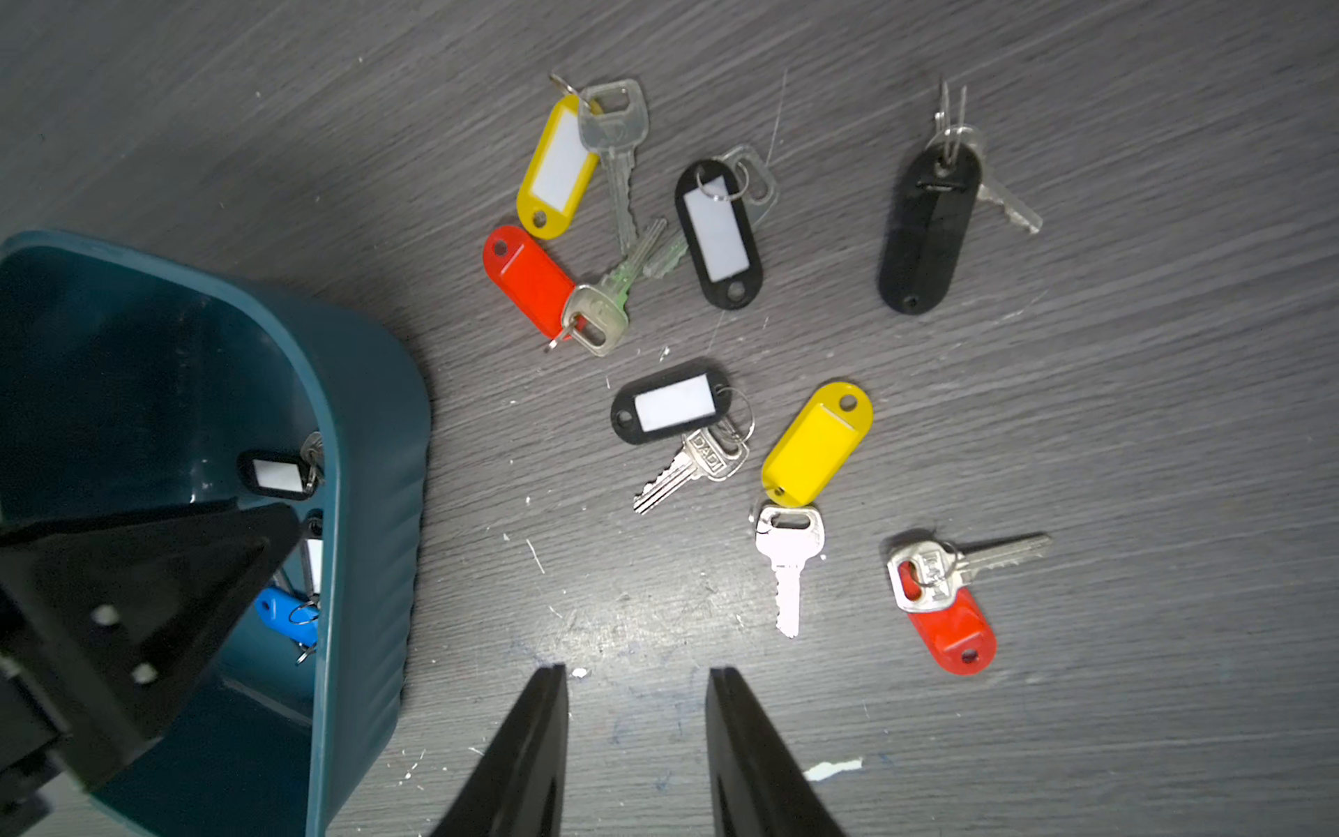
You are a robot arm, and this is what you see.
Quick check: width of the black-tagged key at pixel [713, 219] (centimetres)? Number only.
2.3
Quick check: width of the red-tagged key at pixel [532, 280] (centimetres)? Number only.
2.2
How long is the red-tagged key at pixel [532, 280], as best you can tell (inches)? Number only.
1.6
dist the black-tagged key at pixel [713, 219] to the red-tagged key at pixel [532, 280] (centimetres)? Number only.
7.4
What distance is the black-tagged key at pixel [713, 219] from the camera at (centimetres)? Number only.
16.5
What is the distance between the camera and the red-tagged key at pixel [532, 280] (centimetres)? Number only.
18.6
